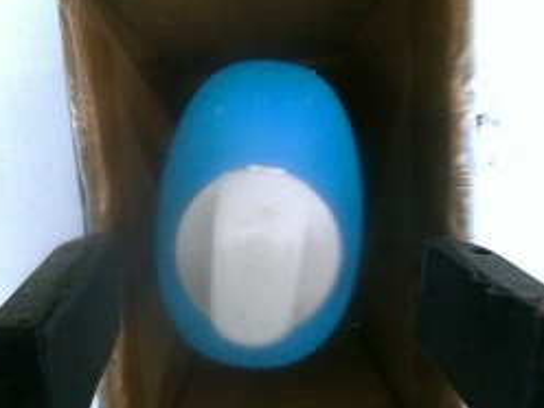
In the real world, how wide is the white cap?
1) 3.3 centimetres
2) 2.1 centimetres
3) 5.0 centimetres
4) 7.6 centimetres
1)
What is the depth value of the blue bottle?
1) 21.3 centimetres
2) 11.1 centimetres
2)
Estimate the distance from the camera to the white cap.
1) 9.2 centimetres
2) 2.5 centimetres
3) 4.8 centimetres
4) 17.5 centimetres
1)
